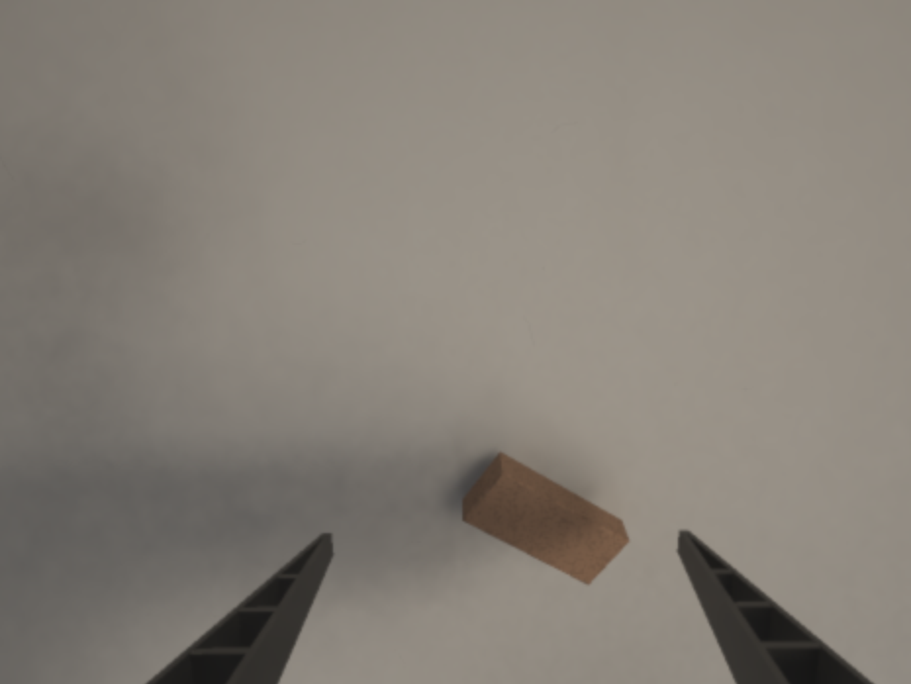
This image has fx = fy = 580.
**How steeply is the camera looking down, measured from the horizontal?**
69 degrees

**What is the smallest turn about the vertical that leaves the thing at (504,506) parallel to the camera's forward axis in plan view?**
61 degrees

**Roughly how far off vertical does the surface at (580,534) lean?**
90 degrees

